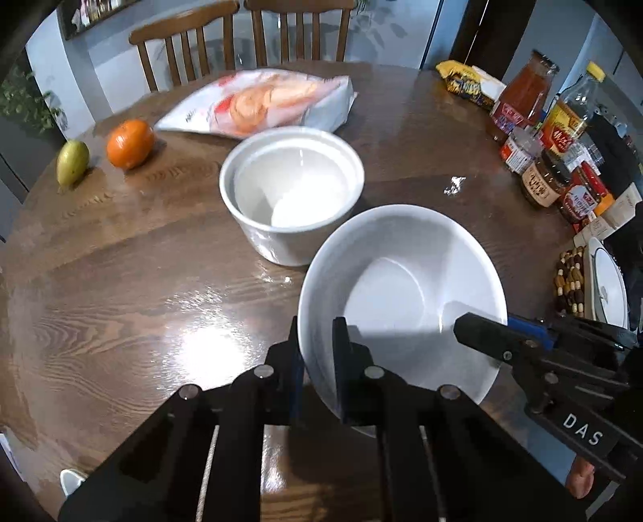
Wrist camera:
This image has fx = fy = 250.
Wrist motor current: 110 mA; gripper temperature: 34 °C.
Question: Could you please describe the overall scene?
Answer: A glossy wooden table holds two white bowls, two pieces of fruit and a plastic food bag, with jars and bottles grouped along the right side. Wooden chairs stand behind the table. Black gripper arms extend into the foreground around the nearer bowl.

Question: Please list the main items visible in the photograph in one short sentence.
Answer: The photograph shows two white bowls, an orange fruit, a green fruit, food bags, and several jars and bottles on a table with wooden chairs behind it.

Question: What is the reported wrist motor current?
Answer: 110 mA

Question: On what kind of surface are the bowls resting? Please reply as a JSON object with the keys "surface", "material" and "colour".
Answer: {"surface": "table", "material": "wood", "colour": "brown"}

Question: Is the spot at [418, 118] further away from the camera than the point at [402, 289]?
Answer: yep

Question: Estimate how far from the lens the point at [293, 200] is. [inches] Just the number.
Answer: 7.0

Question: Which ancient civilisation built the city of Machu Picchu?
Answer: The Inca civilisation

